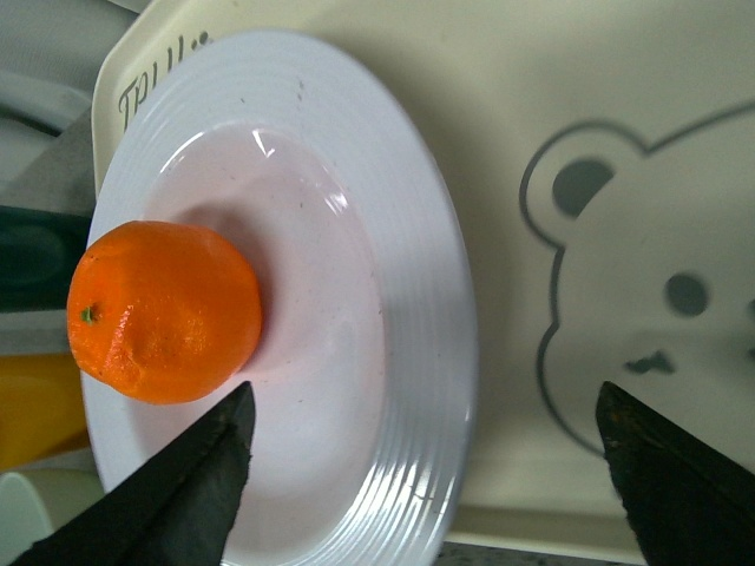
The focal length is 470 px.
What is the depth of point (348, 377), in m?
0.163
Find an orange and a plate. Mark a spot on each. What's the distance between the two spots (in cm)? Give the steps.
Orange: at (166, 309), depth: about 15.4 cm
Plate: at (268, 142), depth: about 17.0 cm
Difference in the image plane: about 6.7 cm
Depth difference = 17.0 - 15.4 = 1.6 cm
Straight-line distance = sqrt(difference in the image plane^2 + depth difference^2) = sqrt(6.7^2 + 1.6^2) = 6.9 cm
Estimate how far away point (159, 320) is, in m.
0.152
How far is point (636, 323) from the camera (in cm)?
10.9
